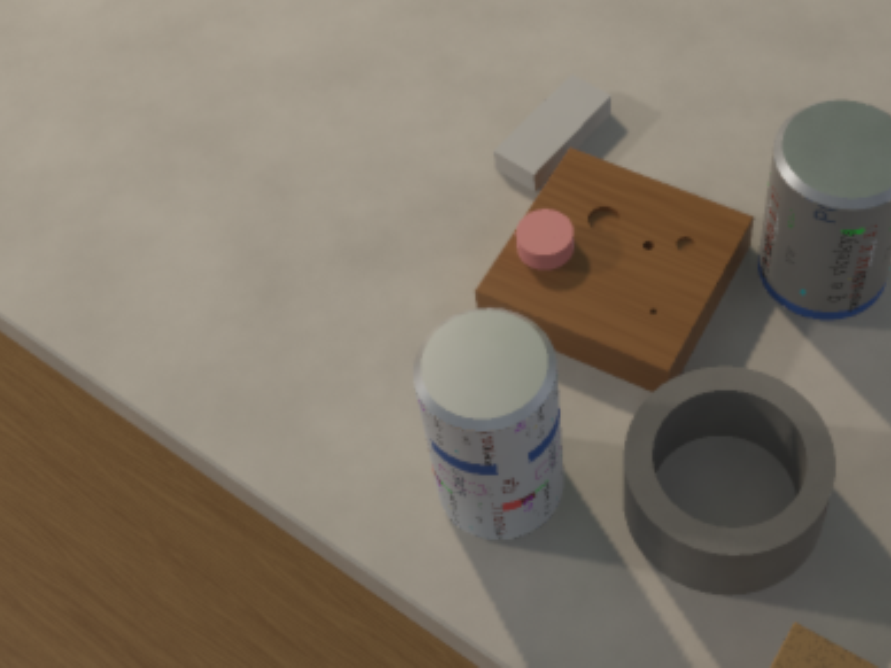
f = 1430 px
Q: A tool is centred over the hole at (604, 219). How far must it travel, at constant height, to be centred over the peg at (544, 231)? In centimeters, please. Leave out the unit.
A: 3.8
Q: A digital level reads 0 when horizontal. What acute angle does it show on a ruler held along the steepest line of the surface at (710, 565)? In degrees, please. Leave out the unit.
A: 90
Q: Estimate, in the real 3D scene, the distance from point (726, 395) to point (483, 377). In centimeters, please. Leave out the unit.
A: 14.6
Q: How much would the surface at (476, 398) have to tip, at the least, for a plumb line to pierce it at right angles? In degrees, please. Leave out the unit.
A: 0
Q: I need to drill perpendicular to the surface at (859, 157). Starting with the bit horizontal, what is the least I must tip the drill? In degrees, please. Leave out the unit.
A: 90
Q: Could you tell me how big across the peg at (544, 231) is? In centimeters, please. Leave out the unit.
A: 3.2
